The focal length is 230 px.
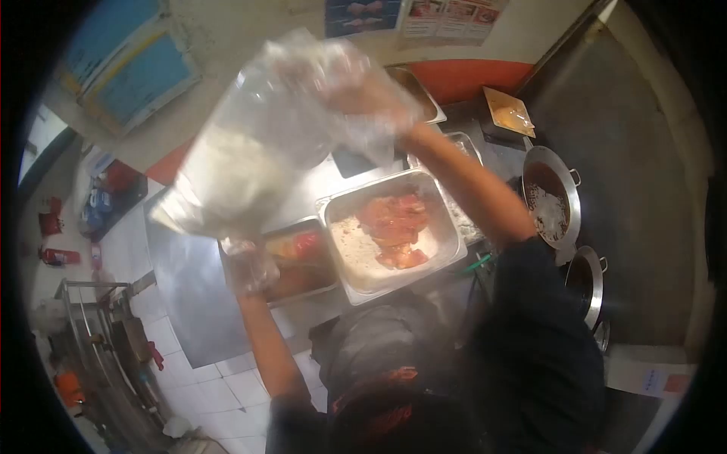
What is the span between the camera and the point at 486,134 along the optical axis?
107.5cm

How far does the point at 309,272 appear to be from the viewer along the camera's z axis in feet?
2.006

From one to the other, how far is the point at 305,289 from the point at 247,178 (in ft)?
1.591

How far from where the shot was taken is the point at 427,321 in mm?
466

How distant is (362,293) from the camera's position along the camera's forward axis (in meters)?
0.523

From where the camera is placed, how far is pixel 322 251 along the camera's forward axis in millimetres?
616

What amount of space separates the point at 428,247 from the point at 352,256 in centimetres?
22.7

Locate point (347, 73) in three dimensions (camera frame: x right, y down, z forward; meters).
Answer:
(-0.019, -0.125, 0.156)

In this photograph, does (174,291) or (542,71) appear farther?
(542,71)

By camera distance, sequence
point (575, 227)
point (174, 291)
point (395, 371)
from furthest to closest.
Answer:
point (575, 227) → point (174, 291) → point (395, 371)

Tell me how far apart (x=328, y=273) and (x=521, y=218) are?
0.488 metres

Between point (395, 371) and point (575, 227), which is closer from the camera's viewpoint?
point (395, 371)

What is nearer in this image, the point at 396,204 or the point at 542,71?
the point at 396,204

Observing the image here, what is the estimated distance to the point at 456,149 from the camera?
8.55 inches

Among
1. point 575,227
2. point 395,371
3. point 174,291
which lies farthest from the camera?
point 575,227

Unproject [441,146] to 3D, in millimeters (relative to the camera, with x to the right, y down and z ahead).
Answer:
(69, -80, 210)

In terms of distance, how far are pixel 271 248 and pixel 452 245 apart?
505 millimetres

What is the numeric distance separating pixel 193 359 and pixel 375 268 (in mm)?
634

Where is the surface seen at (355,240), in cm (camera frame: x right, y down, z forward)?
(-4.5, 3.6, 67.6)

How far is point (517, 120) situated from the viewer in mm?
1038

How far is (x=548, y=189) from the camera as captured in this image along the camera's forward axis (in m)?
0.846

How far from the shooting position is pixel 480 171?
230 millimetres

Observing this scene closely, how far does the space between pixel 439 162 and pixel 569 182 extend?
1167 mm
